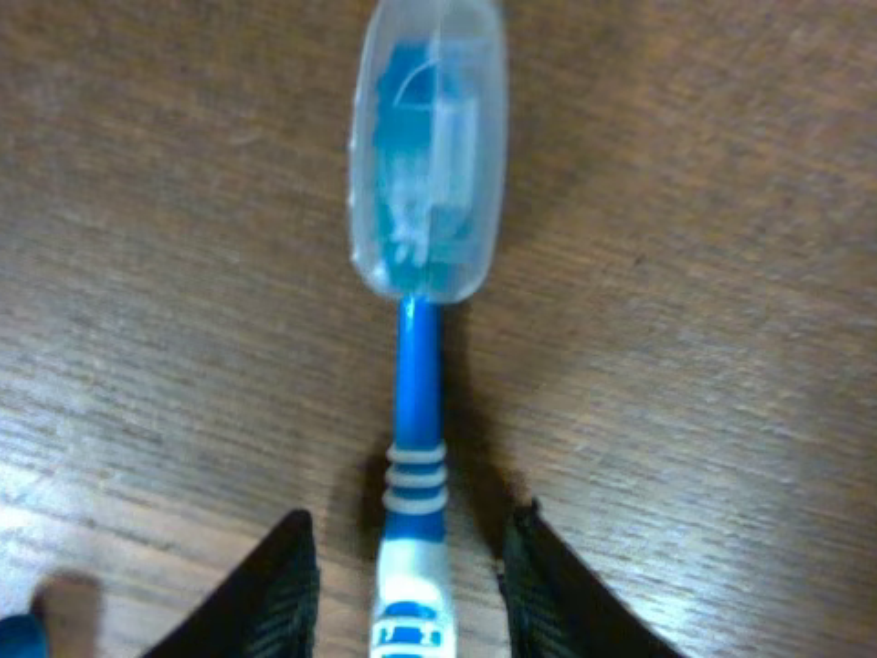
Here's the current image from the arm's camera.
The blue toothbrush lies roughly 6.3cm from the fingertips.
